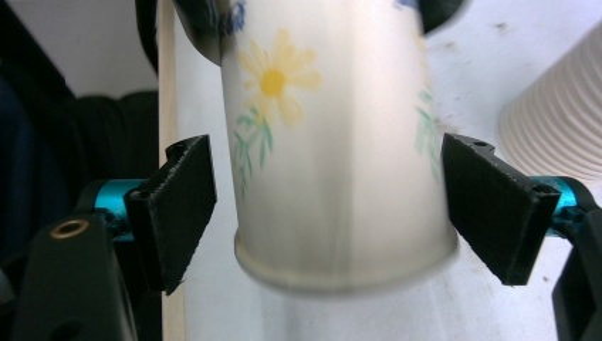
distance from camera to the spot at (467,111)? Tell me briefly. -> Close to 21.6 centimetres.
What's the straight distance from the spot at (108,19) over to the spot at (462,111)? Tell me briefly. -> It's about 134.6 centimetres.
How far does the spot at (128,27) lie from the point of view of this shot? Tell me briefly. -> I'd say 112.4 centimetres.
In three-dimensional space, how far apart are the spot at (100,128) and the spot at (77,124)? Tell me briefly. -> Estimated: 2.0 centimetres.
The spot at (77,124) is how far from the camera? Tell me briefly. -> I'd estimate 30.7 centimetres.
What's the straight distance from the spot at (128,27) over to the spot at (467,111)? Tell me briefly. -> Approximately 127.1 centimetres.
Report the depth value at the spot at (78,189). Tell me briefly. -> The spot at (78,189) sits about 26.9 centimetres away.
